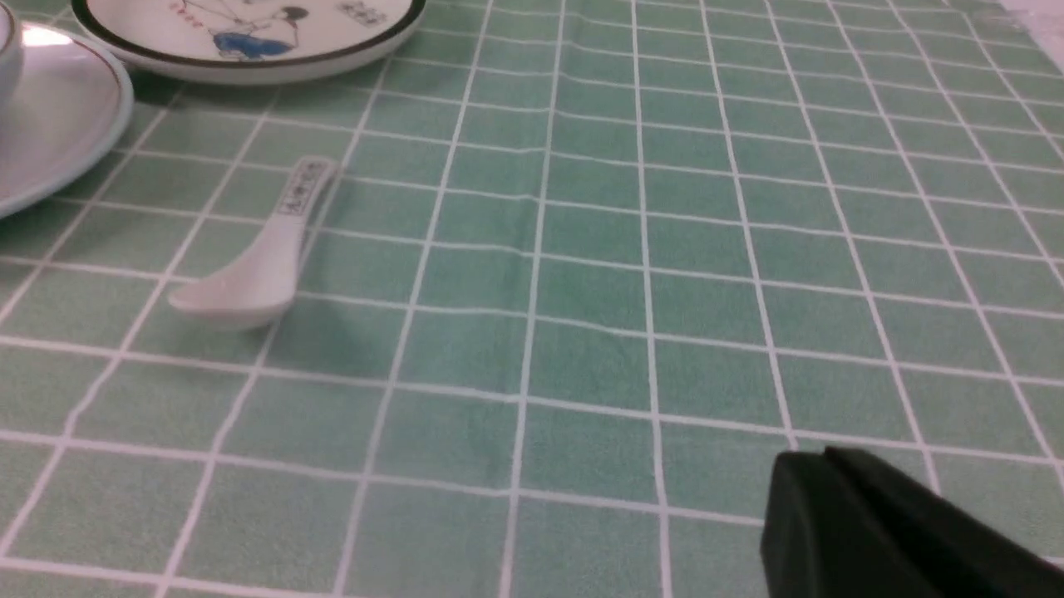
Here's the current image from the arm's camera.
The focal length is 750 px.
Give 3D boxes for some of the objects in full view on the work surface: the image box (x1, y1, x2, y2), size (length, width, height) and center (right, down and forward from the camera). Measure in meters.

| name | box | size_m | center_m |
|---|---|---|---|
| white ceramic spoon | [169, 156, 337, 330] | [0.115, 0.035, 0.028] | [-0.106, -0.026, 0.308] |

